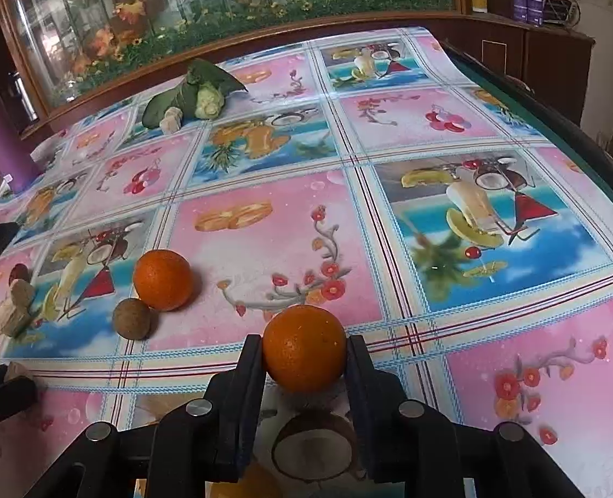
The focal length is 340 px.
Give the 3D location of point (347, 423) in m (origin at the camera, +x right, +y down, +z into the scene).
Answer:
(0.016, 0.067, 0.117)

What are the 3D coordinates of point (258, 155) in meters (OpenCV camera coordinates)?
(-0.041, -0.080, 0.278)

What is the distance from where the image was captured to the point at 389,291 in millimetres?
159

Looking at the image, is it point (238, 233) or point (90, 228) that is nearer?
point (238, 233)

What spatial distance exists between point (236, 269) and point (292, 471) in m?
0.11

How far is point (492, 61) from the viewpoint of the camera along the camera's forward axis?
40.32 inches

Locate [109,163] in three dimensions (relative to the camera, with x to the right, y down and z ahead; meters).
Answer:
(-0.241, -0.107, 0.354)

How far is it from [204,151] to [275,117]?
0.08 metres

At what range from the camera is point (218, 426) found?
0.07m

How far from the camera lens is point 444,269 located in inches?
6.36

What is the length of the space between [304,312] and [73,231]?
10.27 inches

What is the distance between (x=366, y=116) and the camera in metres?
0.30

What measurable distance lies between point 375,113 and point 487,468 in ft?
1.01

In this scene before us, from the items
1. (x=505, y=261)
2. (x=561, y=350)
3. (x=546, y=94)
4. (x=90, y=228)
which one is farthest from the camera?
(x=546, y=94)

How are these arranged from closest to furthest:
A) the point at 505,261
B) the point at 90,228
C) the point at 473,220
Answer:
the point at 505,261, the point at 473,220, the point at 90,228

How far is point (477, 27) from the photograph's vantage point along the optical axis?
3.110 ft

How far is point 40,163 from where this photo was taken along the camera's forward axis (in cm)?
46.0

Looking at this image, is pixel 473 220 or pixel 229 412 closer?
pixel 229 412

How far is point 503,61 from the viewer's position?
0.99 meters

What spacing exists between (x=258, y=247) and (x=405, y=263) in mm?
84

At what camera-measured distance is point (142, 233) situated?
22.9 cm

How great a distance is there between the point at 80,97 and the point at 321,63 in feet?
4.07

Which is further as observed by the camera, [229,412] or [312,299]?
[312,299]
